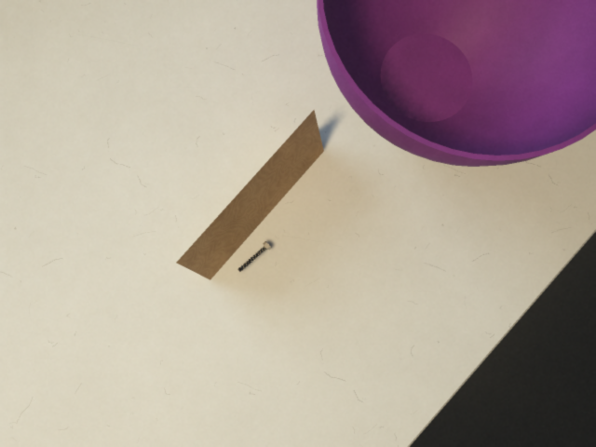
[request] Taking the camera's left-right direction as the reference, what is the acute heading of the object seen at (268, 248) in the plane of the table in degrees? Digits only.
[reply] 42
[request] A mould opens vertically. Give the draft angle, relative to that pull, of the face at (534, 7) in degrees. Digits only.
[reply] 35
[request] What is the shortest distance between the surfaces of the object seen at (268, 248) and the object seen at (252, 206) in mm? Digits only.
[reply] 10
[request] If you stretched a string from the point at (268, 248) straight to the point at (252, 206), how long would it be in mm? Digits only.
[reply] 39
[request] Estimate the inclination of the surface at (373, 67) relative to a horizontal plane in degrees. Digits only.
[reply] 44
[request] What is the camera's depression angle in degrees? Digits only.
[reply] 82
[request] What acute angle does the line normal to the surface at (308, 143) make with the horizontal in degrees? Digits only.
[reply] 16
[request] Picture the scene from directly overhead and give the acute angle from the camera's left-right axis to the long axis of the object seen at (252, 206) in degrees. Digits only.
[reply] 49
